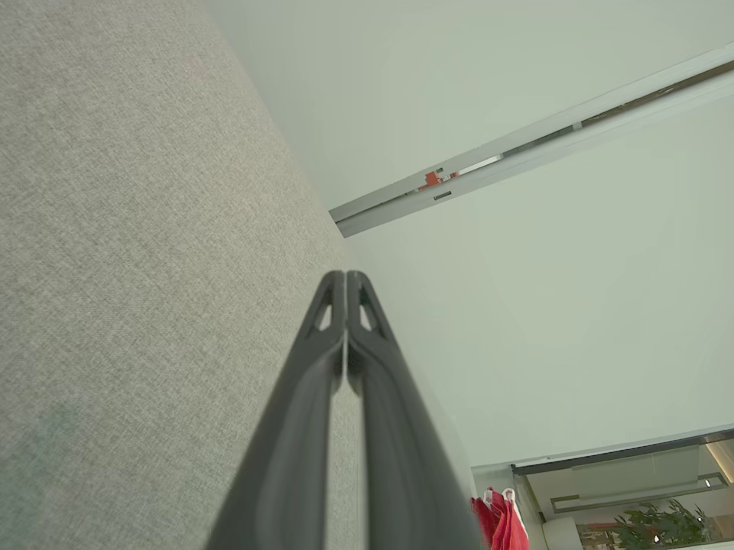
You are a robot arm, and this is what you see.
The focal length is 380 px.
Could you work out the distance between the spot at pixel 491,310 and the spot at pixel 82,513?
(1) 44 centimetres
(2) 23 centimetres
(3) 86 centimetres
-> (3)
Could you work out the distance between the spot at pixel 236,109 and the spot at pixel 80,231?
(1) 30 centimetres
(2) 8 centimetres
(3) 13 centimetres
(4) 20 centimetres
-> (4)
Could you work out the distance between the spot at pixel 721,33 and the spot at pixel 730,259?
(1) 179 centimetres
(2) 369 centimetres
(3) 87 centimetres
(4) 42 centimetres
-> (4)
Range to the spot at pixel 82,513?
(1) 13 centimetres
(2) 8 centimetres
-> (1)
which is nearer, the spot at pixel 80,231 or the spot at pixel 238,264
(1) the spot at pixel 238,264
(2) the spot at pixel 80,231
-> (2)
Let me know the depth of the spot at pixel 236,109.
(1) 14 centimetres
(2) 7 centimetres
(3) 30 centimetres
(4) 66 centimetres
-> (3)
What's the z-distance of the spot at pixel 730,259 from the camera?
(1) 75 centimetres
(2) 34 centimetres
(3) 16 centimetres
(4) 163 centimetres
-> (1)
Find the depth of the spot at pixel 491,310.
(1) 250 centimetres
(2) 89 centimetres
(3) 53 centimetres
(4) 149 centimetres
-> (2)
